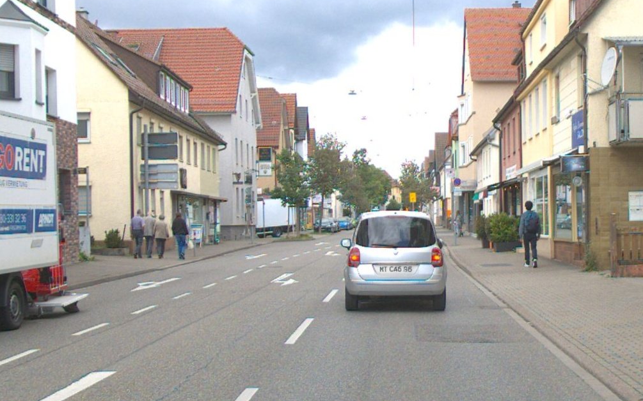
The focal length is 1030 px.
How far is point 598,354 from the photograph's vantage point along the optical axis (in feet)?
37.0

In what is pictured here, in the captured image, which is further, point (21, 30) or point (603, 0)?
point (21, 30)

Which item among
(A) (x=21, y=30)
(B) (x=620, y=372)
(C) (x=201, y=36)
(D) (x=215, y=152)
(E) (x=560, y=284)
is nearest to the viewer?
(B) (x=620, y=372)

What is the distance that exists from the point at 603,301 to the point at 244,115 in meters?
57.6

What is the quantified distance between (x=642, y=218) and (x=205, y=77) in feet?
158

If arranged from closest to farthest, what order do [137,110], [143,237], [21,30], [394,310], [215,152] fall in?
[394,310] < [21,30] < [143,237] < [137,110] < [215,152]

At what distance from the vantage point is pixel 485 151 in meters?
56.8

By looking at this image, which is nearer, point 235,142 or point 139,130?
point 139,130

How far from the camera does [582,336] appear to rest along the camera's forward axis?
1302 centimetres

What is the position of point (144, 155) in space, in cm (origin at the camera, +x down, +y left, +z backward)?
(-172, 706, -4247)

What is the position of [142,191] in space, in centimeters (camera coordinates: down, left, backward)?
(-33, 719, -4263)

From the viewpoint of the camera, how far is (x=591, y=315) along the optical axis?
15.3m

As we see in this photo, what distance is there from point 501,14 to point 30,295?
60507 millimetres

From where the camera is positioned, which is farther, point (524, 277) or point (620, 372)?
point (524, 277)

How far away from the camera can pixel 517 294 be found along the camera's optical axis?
20.0 meters

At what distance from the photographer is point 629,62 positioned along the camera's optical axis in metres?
25.5

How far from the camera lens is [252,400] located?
9.13 m

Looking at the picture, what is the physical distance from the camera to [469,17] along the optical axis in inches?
2856

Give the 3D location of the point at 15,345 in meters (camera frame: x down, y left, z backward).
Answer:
(1.84, 4.03, -14.11)

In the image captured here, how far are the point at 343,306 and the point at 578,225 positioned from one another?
457 inches

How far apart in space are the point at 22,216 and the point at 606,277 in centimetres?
1363

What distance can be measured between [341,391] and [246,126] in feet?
213

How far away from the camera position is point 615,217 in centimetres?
2301
